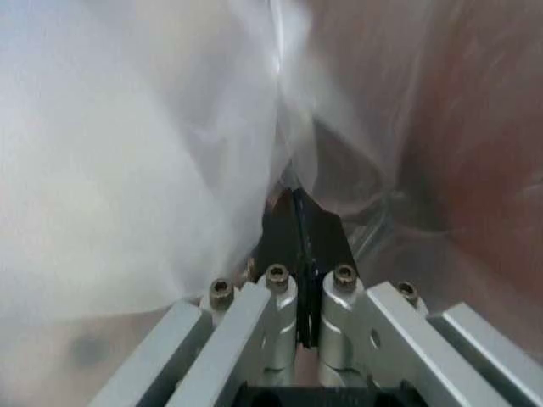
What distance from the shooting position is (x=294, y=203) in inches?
5.10

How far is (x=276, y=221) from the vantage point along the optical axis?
0.12m
